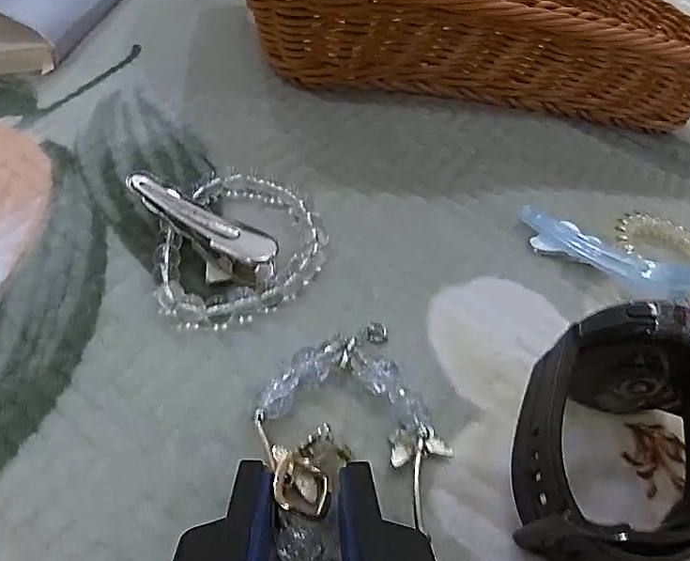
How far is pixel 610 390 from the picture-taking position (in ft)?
0.461

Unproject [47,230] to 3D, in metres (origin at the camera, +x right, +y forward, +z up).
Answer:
(-0.096, 0.171, 0.018)

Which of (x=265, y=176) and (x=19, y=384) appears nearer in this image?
(x=19, y=384)

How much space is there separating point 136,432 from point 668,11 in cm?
38.8

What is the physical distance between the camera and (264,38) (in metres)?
0.243

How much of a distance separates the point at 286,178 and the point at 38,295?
96 millimetres

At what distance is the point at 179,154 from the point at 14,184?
0.063 m

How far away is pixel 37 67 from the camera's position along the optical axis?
249 mm

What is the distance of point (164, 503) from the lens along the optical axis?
11.7cm

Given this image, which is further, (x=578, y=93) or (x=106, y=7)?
(x=106, y=7)

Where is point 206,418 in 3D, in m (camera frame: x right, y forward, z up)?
(-0.033, 0.134, -0.033)

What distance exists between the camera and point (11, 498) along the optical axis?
110 millimetres

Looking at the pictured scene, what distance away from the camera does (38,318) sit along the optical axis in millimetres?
147

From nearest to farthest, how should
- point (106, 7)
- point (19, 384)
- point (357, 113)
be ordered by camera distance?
point (19, 384) → point (357, 113) → point (106, 7)

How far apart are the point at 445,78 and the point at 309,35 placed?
0.226 feet

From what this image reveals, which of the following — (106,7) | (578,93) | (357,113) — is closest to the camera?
(357,113)

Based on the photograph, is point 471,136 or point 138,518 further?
point 471,136

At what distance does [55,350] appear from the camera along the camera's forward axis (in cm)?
14.1

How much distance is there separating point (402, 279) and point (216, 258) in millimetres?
56

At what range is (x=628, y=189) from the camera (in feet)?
0.792

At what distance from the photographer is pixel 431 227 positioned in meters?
0.198

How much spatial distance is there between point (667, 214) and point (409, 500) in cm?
19.0

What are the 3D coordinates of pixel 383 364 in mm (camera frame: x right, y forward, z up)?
(10, 152, -22)
